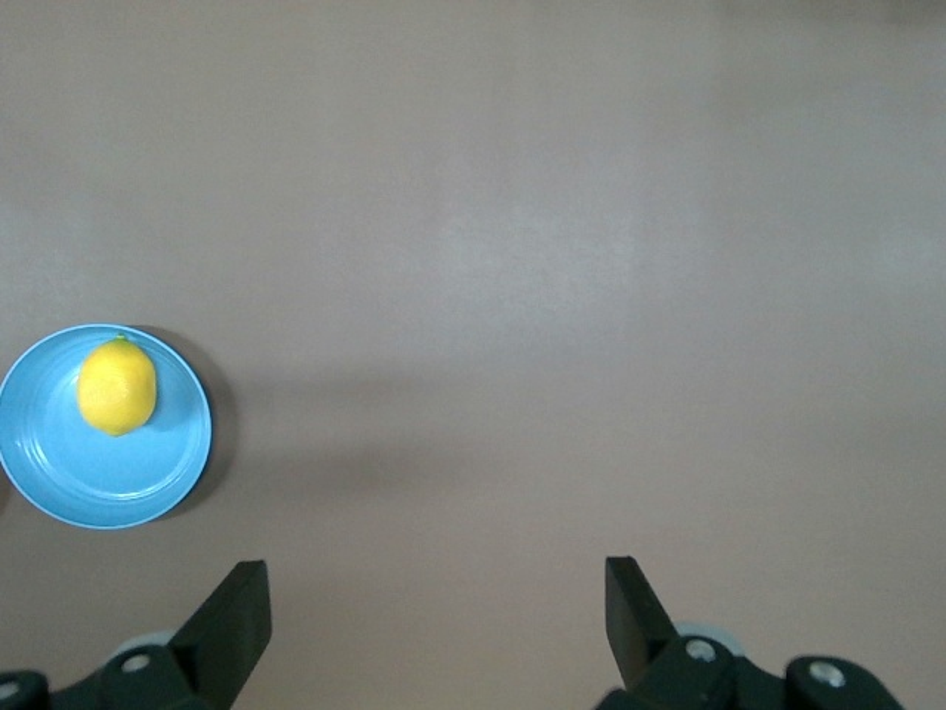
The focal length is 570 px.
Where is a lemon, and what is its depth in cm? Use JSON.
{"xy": [118, 388], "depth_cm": 50.6}
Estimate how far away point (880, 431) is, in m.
0.618
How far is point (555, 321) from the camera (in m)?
0.588
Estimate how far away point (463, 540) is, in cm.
59.9
